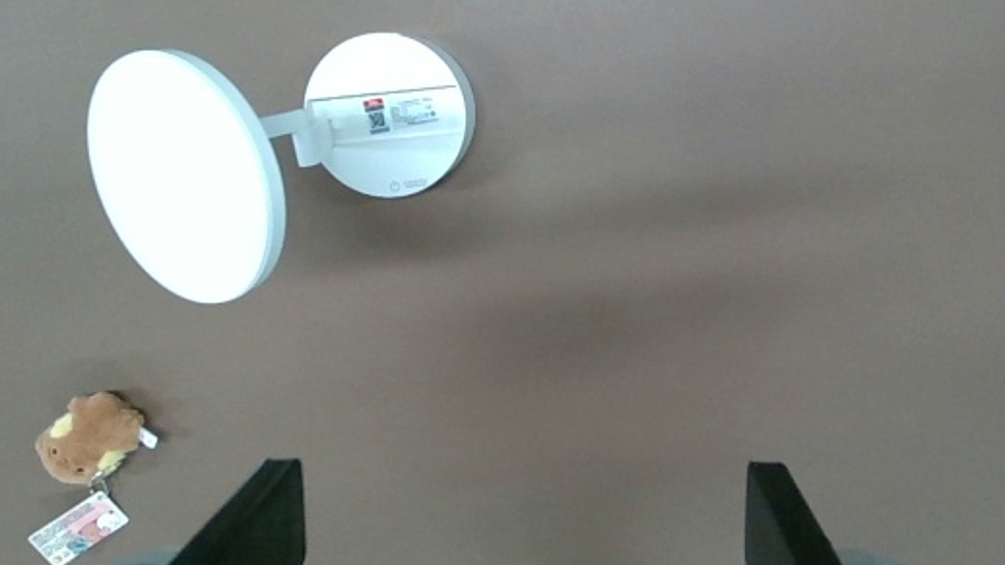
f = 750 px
Query: For my lab report, what is the width of the small brown plush located at (x=84, y=447)?
a. 8.0 cm
b. 22.4 cm
c. 37.4 cm
d. 13.4 cm
Result: a
Query: Report the depth value at the white round-based stand located at (x=183, y=158).
a. 131.4 cm
b. 33.2 cm
c. 66.1 cm
Result: b
Query: What is the depth value of the small brown plush located at (x=84, y=447)?
a. 29.5 cm
b. 60.0 cm
c. 248.1 cm
d. 122.0 cm
Result: b
